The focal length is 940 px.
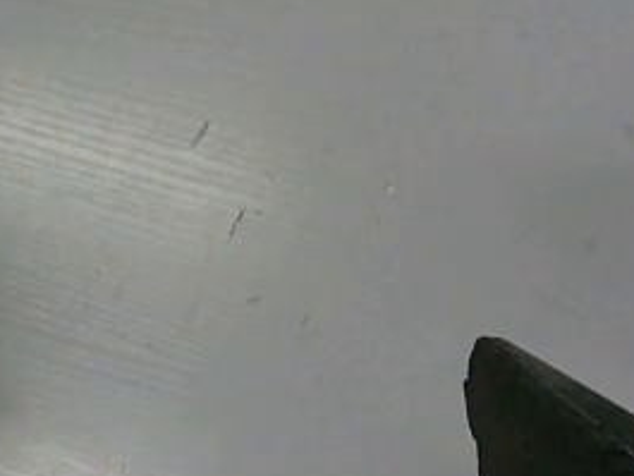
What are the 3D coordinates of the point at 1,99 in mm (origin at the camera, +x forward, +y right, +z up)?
(361, -124, 55)

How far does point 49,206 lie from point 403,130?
0.14 meters

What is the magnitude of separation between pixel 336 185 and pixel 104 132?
91mm

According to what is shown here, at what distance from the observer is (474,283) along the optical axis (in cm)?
32.6

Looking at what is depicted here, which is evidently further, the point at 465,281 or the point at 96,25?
the point at 96,25

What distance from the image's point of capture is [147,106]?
13.80 inches

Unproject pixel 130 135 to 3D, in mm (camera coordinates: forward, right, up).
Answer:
(351, -71, 39)

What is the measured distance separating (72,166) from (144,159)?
2.9 cm

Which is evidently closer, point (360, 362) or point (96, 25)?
point (360, 362)

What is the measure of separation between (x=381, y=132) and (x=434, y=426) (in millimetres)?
103

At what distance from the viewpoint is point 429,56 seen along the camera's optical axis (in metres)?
0.34

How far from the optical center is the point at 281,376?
33.4 cm

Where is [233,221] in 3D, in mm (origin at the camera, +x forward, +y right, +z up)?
(342, -31, 6)

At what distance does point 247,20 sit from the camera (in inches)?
13.66

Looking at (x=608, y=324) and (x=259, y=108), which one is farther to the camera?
(x=259, y=108)

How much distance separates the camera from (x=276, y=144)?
0.34 meters

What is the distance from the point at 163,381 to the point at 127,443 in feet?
0.09

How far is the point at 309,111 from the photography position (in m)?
0.34

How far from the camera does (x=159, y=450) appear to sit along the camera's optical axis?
0.34 m

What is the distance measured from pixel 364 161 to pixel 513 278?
65 mm

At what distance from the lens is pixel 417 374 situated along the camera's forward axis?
0.33 m
